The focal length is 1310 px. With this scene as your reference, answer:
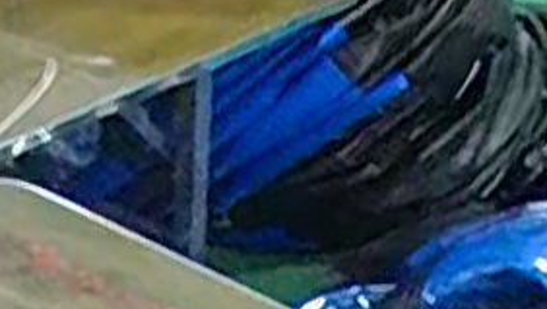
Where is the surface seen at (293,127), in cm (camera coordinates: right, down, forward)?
(2.6, -3.6, 171.5)

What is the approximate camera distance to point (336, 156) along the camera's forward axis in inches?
69.99

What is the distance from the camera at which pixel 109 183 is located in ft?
4.963

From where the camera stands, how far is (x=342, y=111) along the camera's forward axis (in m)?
1.756

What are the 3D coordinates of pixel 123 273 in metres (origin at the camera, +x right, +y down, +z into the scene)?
(-0.102, 0.080, 0.888)

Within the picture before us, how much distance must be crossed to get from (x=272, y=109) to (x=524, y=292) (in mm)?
638

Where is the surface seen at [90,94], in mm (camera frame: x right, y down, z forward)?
(-172, -56, 1219)

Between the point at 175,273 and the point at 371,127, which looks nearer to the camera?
the point at 175,273

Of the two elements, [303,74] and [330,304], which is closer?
[330,304]

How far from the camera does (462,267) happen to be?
113.0 centimetres

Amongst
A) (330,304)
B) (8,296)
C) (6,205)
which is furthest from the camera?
(330,304)

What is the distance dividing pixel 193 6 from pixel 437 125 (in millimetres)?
488

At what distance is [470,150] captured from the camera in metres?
1.881

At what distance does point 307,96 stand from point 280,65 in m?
0.097

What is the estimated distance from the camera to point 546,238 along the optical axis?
47.41 inches

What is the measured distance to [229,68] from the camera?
5.037 feet

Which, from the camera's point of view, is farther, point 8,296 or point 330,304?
point 330,304

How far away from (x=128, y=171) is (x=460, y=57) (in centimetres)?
56.2

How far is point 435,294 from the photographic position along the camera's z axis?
3.681 feet

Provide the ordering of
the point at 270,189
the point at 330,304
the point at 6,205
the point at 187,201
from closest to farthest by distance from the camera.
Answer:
the point at 6,205, the point at 330,304, the point at 187,201, the point at 270,189

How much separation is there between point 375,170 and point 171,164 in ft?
1.291

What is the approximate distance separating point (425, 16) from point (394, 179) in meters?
0.229

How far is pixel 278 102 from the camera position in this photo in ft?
5.513
